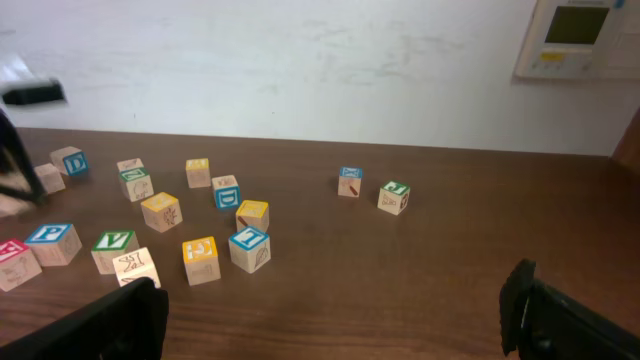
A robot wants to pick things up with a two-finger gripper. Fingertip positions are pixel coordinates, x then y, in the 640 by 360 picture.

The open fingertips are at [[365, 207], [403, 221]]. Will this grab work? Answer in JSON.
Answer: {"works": false, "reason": "misses"}

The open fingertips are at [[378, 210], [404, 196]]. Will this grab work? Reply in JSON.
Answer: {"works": true}

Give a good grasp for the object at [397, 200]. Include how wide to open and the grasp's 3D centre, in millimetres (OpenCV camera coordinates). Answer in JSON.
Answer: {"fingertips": [[376, 195], [410, 211]], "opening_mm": 53, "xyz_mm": [103, 33, 442]}

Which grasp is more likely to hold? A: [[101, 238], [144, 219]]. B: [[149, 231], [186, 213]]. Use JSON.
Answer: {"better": "B", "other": "finger_hits_object"}

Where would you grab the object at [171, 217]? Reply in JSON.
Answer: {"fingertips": [[135, 224], [189, 212]]}

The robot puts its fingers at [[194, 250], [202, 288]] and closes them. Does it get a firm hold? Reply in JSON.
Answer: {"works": true}

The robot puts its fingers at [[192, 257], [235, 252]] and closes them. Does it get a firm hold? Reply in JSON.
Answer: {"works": false, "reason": "blocked"}

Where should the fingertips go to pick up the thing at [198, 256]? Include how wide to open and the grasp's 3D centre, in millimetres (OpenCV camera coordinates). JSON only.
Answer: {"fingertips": [[179, 280], [226, 273]], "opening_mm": 44, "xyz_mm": [-110, 95, 312]}

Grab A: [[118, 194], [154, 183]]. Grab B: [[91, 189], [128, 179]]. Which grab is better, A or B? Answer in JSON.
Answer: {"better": "A", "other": "finger_hits_object"}

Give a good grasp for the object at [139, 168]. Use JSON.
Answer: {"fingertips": [[113, 190], [155, 179]]}

